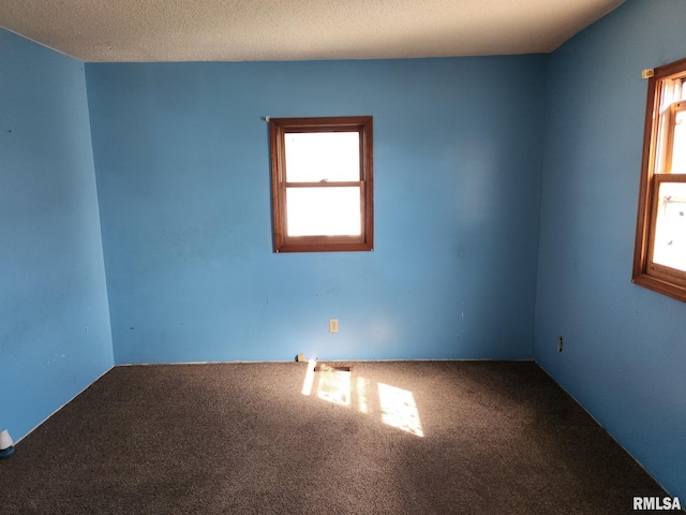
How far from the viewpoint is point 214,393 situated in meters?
3.01

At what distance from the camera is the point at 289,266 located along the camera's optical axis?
3424 mm

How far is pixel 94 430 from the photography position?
2568mm

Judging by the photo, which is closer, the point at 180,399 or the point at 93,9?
the point at 93,9

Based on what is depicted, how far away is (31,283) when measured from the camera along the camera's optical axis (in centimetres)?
259

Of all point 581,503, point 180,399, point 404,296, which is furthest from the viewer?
point 404,296

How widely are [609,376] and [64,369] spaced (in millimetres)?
3487

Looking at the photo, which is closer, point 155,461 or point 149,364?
point 155,461

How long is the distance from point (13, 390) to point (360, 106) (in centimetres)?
293

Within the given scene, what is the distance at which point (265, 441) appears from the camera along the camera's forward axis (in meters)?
2.42

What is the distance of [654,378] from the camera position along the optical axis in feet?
6.65

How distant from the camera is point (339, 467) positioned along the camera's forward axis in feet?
7.18

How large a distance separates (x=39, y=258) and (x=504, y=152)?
10.9ft

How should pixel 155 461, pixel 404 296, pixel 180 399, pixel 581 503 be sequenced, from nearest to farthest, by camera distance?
1. pixel 581 503
2. pixel 155 461
3. pixel 180 399
4. pixel 404 296

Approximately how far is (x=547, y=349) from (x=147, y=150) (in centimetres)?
347

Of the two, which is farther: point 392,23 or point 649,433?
point 392,23

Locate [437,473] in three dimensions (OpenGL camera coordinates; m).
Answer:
(0.48, -1.09, -2.12)

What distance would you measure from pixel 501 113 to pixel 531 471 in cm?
246

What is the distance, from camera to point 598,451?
2.26m

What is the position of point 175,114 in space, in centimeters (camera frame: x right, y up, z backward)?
(-130, 111, -324)

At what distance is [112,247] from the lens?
3.39 metres

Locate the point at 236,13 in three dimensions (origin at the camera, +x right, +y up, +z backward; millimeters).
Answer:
(-585, 1338, -2291)

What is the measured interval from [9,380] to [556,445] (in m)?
3.14
